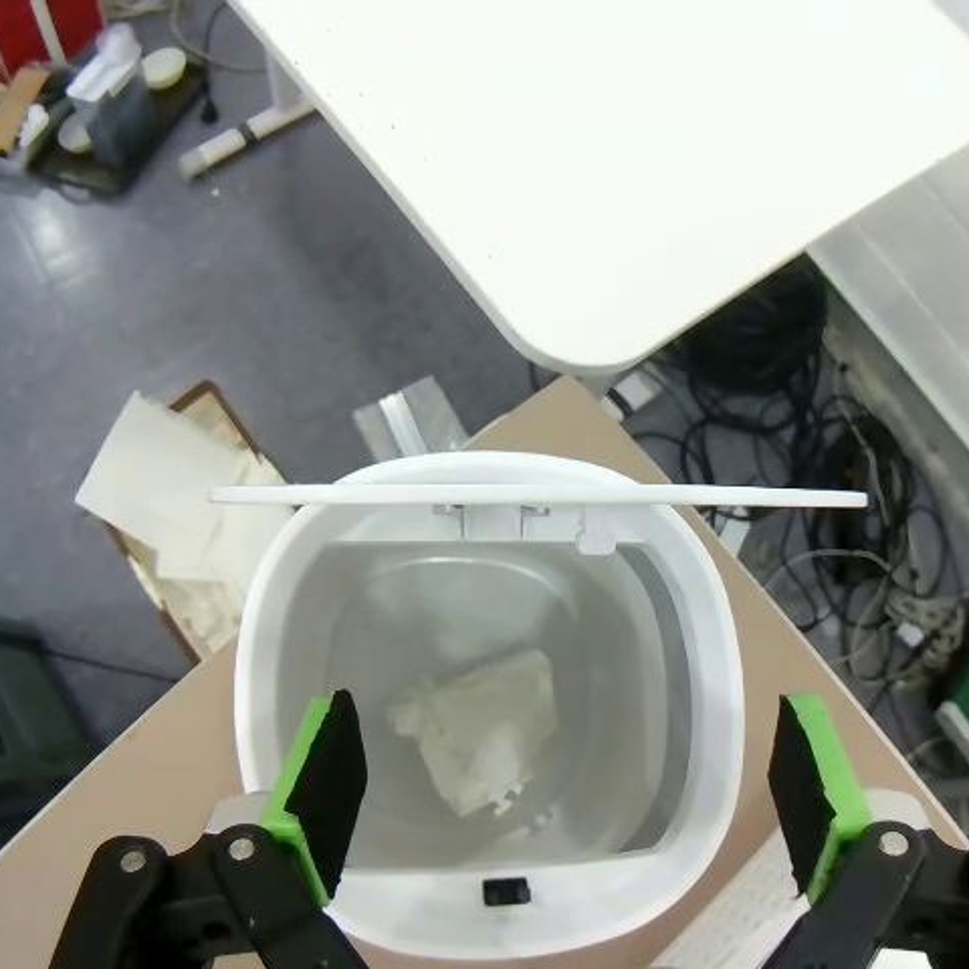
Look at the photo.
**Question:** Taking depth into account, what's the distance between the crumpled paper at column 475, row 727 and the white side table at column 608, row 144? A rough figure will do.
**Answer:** 33cm.

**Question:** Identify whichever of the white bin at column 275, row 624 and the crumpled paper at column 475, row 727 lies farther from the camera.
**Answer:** The crumpled paper.

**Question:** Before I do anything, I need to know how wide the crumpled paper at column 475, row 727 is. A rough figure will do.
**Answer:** 6cm.

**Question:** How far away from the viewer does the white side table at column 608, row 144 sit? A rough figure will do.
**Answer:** 40cm.

